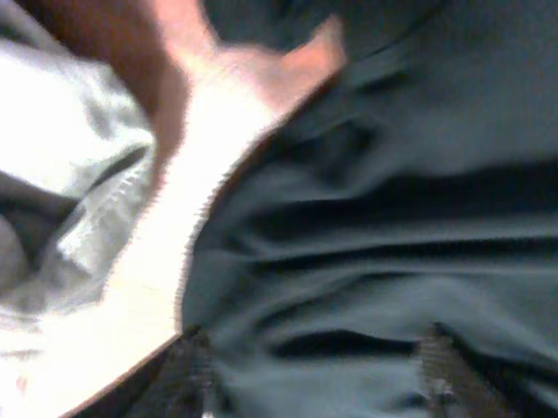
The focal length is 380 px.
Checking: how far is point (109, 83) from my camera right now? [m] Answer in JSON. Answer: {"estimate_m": 0.115}
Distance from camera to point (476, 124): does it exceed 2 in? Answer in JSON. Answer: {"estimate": true}
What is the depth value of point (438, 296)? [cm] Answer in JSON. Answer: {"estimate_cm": 17.9}
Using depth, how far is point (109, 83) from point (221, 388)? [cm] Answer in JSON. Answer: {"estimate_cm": 17.7}
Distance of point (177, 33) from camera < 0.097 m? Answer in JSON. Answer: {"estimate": false}
